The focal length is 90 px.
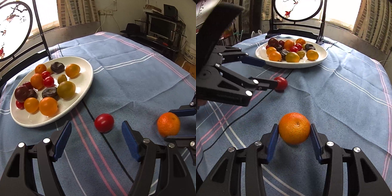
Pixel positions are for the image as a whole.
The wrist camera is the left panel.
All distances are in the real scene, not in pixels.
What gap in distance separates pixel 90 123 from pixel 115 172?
0.323ft

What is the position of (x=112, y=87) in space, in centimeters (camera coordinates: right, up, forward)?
(3.3, 2.5, 21.5)

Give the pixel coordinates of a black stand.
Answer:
(30, 27)

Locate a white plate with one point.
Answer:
(82, 93)

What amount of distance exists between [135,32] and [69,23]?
0.800 meters

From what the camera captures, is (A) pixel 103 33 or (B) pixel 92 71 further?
(A) pixel 103 33

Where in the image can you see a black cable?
(90, 114)

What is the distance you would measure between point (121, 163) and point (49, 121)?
132 millimetres

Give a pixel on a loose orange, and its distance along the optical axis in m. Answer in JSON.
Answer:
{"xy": [168, 124], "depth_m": 0.102}

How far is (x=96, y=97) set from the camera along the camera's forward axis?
0.640 feet

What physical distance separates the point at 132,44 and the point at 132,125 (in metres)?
0.405

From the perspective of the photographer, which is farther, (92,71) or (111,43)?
(111,43)

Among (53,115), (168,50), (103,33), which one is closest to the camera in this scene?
(53,115)

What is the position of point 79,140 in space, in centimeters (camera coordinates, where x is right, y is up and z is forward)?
(-3.1, -7.3, 14.4)

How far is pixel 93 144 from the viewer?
0.138 metres

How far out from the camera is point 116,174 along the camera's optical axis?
10.0 cm

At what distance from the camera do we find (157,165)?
96 mm

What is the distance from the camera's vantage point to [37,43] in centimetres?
29.9

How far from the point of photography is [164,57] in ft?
0.960

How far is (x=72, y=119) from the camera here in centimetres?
17.2

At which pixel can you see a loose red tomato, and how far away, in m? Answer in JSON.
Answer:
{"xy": [104, 123], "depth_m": 0.136}

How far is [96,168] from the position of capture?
110 mm
